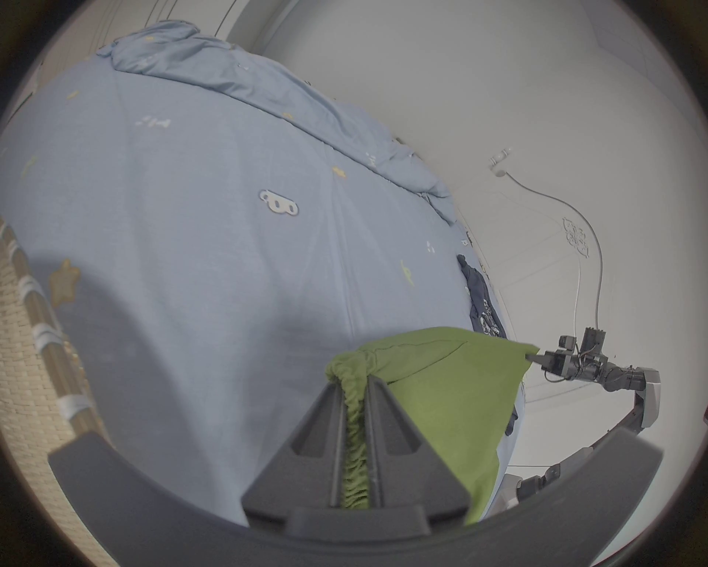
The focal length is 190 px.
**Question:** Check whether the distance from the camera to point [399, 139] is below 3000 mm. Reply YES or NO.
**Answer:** YES

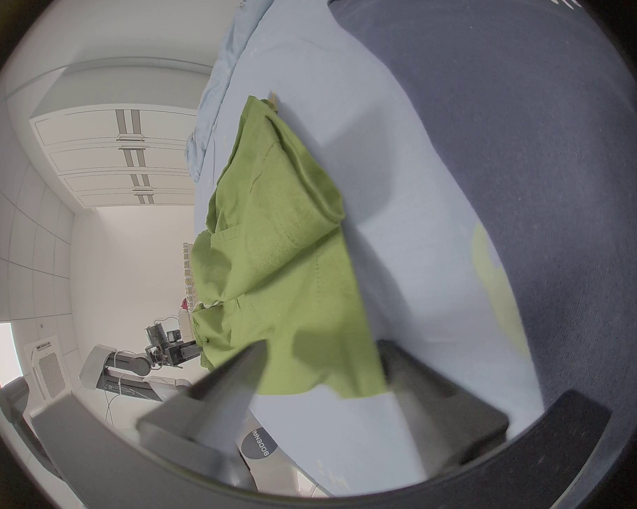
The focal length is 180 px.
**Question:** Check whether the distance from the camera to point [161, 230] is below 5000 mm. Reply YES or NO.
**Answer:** YES

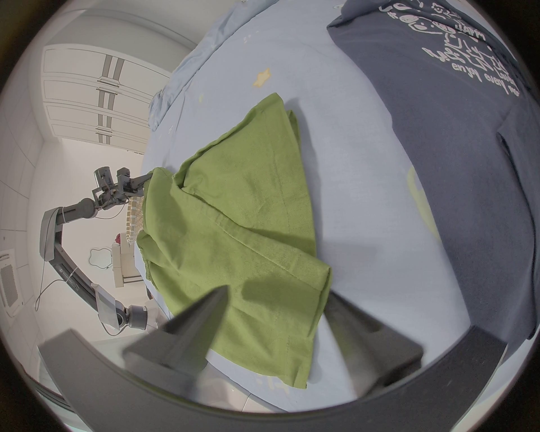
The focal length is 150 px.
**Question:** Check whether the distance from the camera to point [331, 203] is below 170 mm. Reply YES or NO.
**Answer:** YES

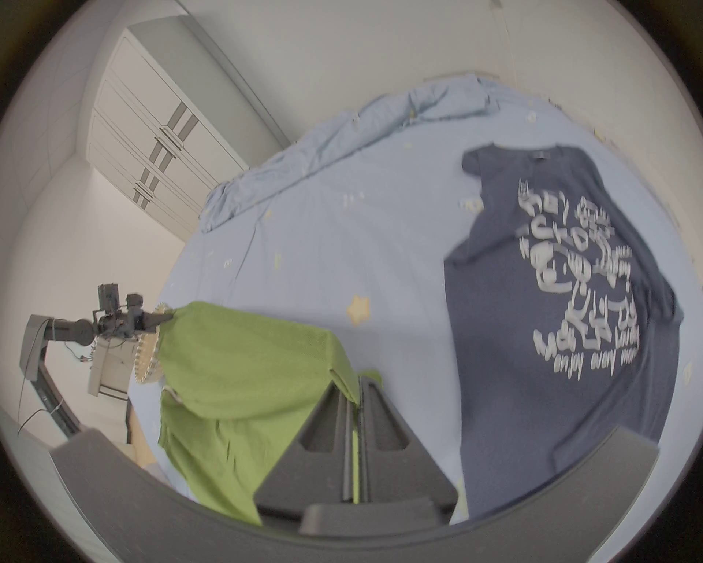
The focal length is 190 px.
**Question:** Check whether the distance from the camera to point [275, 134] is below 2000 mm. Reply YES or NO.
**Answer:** YES

